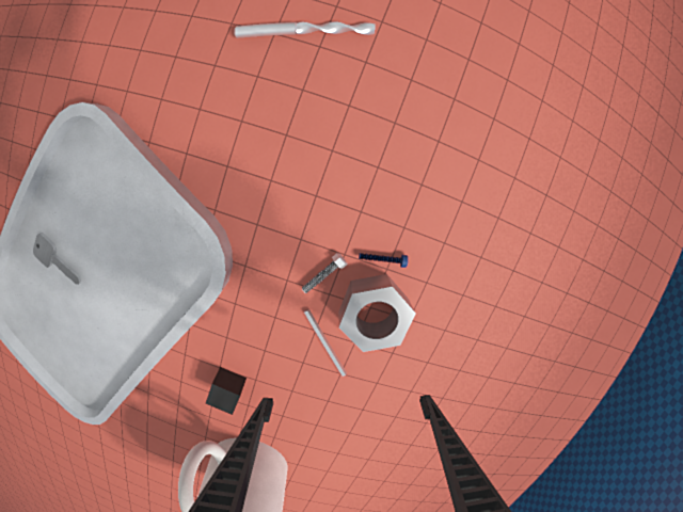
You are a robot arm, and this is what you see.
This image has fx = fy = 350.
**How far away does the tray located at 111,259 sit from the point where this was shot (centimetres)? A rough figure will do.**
20 centimetres.

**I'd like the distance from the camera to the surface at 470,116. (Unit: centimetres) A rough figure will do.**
18 centimetres.

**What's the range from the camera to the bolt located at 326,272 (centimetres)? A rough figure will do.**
20 centimetres.

